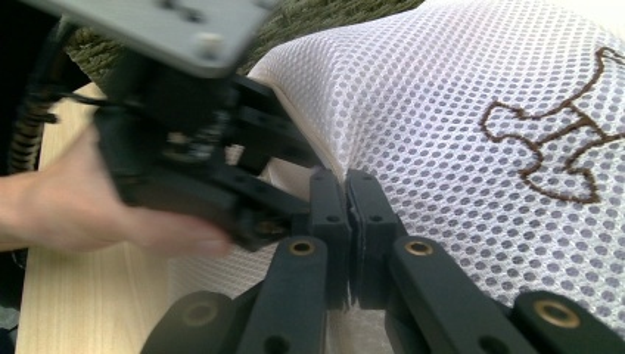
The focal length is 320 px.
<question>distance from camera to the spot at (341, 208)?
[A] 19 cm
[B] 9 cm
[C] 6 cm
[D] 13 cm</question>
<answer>[B]</answer>
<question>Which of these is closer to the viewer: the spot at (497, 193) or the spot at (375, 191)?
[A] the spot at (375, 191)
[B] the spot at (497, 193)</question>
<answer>[A]</answer>
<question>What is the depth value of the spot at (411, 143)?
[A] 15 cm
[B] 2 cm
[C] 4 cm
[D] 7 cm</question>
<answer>[A]</answer>
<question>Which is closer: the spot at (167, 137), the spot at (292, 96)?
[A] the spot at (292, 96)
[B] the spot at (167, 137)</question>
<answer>[B]</answer>
